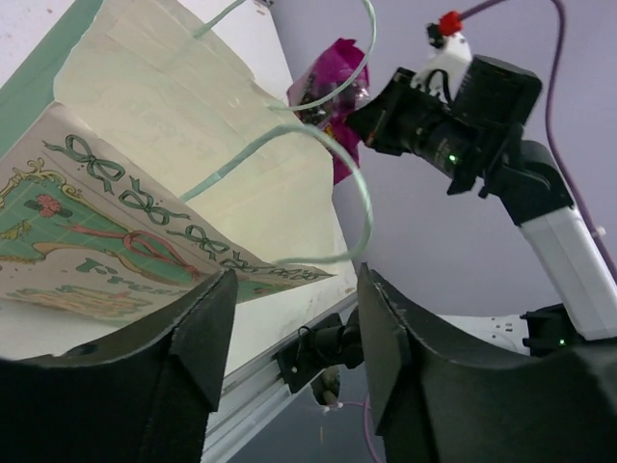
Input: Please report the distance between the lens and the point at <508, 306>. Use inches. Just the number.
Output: 30.4
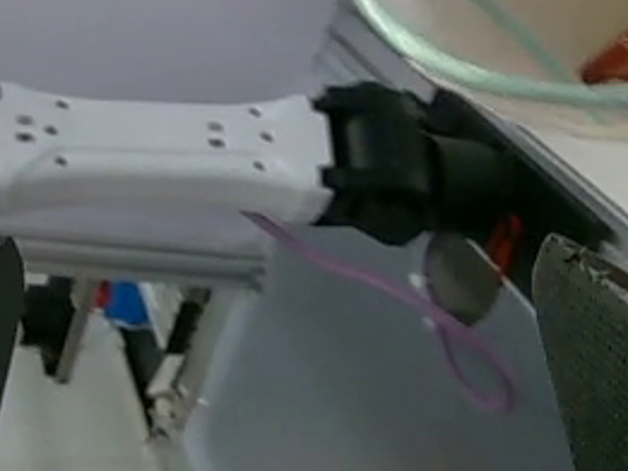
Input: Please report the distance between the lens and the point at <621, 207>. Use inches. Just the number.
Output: 21.7
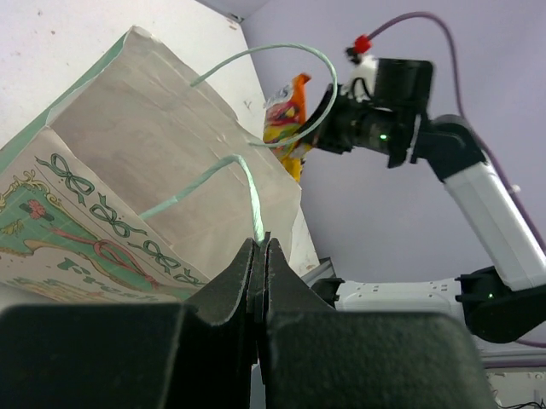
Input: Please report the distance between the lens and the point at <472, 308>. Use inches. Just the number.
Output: 17.8
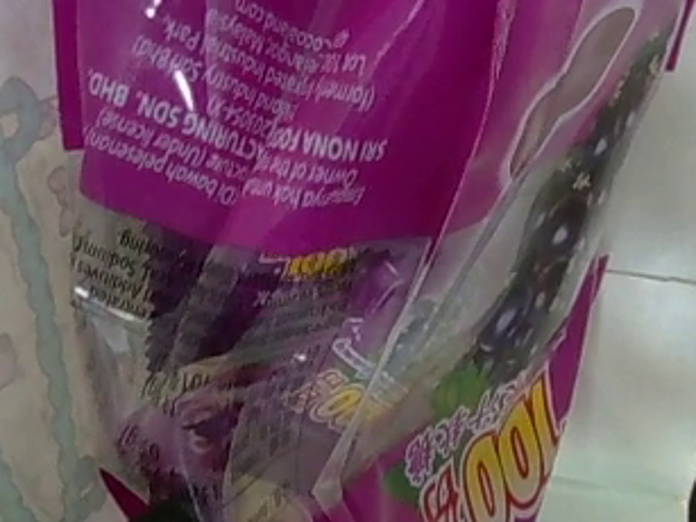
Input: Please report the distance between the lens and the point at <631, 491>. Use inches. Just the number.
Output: 10.3
